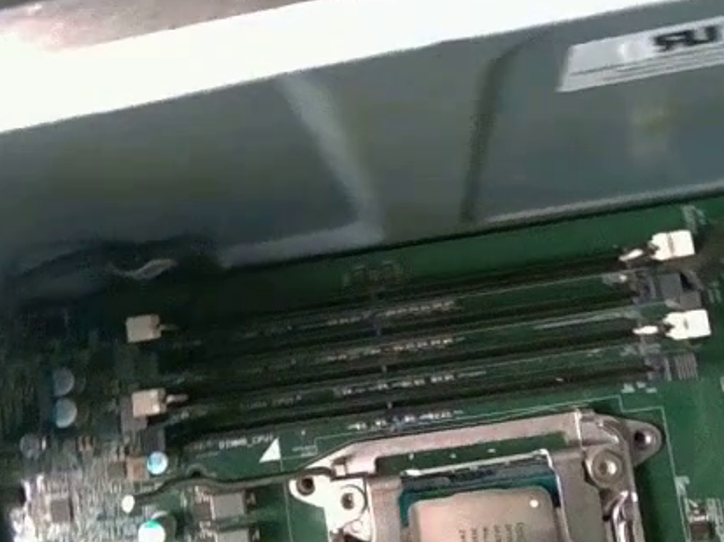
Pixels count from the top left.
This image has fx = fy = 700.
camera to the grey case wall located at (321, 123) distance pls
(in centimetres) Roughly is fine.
Roughly 11 cm.

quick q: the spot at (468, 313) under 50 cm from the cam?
Yes

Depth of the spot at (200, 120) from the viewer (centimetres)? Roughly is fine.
Close to 11 cm.

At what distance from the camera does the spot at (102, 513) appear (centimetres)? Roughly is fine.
It's 20 cm away.

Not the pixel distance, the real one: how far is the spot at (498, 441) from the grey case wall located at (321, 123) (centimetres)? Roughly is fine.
I get 12 cm.

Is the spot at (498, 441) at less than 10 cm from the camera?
No

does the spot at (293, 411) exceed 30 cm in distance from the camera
No

